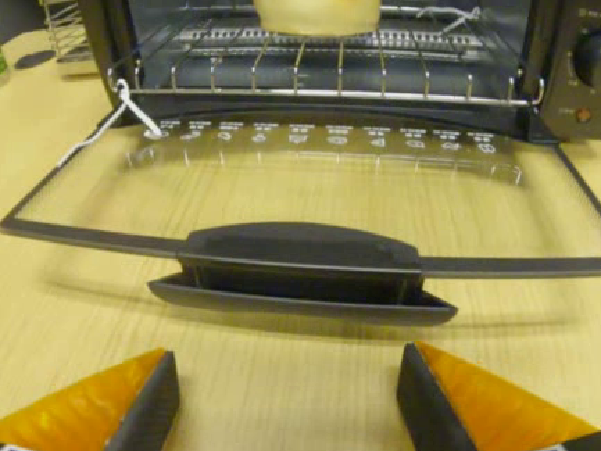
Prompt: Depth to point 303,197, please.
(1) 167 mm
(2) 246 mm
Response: (2) 246 mm

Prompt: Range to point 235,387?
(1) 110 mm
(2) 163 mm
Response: (2) 163 mm

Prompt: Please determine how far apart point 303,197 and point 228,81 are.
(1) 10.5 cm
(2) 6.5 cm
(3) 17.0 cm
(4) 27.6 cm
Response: (1) 10.5 cm

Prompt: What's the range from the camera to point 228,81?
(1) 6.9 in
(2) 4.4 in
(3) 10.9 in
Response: (3) 10.9 in

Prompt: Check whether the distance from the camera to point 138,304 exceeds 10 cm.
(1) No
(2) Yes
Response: (2) Yes

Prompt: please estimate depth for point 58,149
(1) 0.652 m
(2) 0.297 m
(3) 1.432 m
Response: (2) 0.297 m

